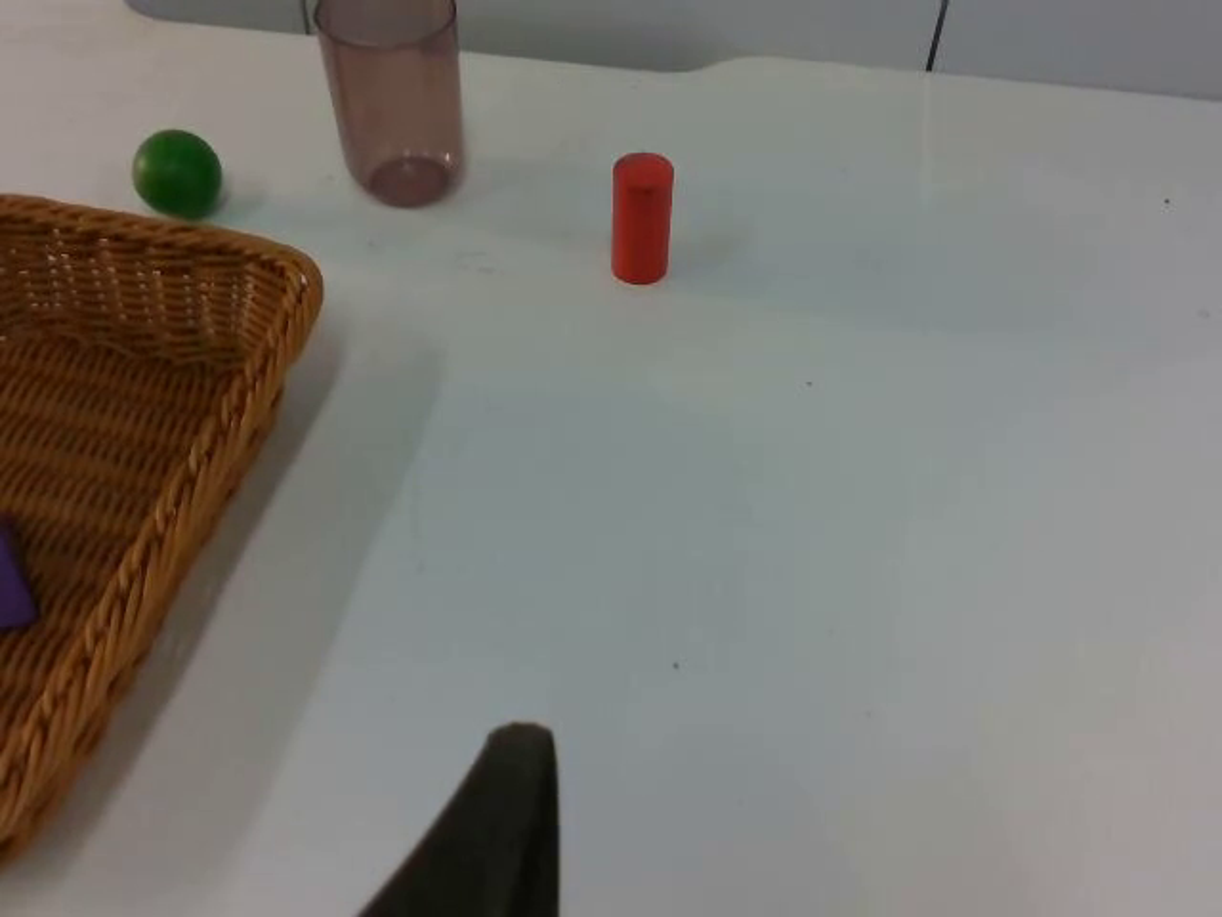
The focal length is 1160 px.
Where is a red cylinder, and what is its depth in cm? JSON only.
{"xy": [642, 172], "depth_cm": 55.6}
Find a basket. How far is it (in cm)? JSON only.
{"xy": [155, 333], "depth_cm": 53.6}
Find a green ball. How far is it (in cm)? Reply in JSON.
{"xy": [176, 167], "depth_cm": 59.6}
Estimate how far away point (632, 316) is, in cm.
58.1
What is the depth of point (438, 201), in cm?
63.7
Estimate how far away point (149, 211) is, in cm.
62.4
